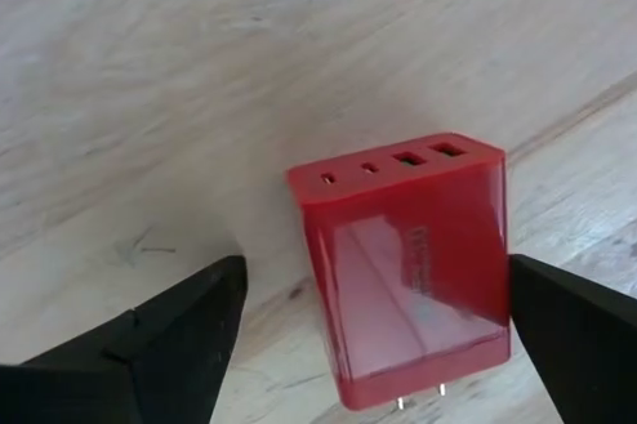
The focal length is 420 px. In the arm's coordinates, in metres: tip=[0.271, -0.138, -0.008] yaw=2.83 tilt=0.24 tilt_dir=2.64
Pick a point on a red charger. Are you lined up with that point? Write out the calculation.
Red charger: at (413, 284)
Where the gripper would land: (370, 269)
Error right in the picture ≈ 0.002 m
Error up in the picture ≈ 0.009 m (measured parallel to the ground, though from here the point appears below the landing spot)
Picture right, in the arm's axes = (cos(yaw), sin(yaw)) = (cos(2.83), sin(2.83)) = (-0.952, 0.307)
Picture up, in the arm's axes = (-sin(yaw), cos(yaw)) = (-0.307, -0.952)
Move = error right · picture right + error up · picture up = 0.002 · (-0.952, 0.307) + 0.009 · (-0.307, -0.952) = (-0.005, -0.008) m
Goal = tip + move = (0.271, -0.138) + (-0.005, -0.008) = (0.266, -0.146) m
Distance to move = √((-0.005)² + (-0.008)²) = 0.009 m
Lined up (within 0.02 m)? 0.009 < 0.02, so yes
